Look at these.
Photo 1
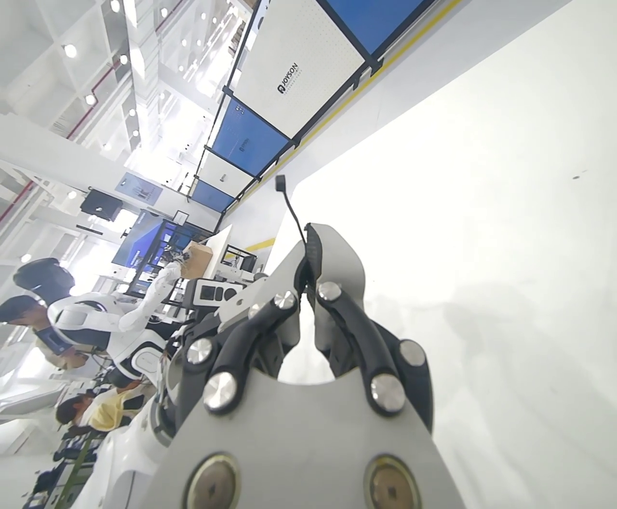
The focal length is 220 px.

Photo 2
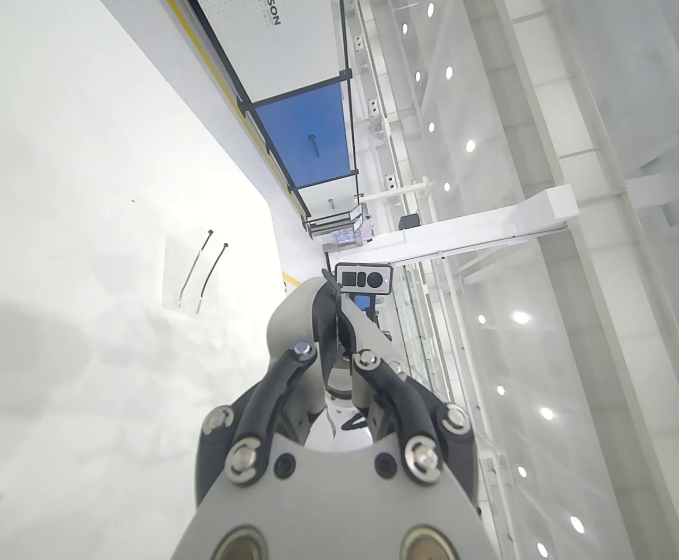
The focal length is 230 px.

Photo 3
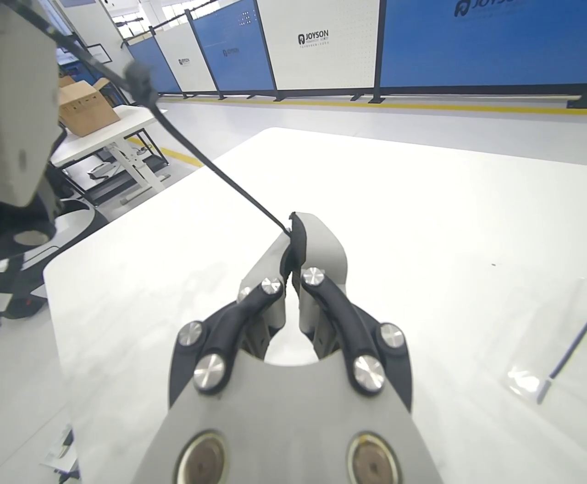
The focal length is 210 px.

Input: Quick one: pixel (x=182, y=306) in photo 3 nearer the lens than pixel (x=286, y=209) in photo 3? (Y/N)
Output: Y
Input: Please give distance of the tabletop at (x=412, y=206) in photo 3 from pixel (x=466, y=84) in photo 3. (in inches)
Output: 76.5in
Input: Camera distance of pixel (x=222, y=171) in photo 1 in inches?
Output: 149.6in
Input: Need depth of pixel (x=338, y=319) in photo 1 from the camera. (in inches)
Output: 3.2in
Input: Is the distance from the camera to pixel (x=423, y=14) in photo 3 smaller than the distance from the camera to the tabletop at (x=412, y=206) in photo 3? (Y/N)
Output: N
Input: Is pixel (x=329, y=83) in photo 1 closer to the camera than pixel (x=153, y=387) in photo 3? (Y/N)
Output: N
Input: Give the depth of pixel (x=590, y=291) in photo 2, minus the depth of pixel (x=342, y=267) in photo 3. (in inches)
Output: 95.2in
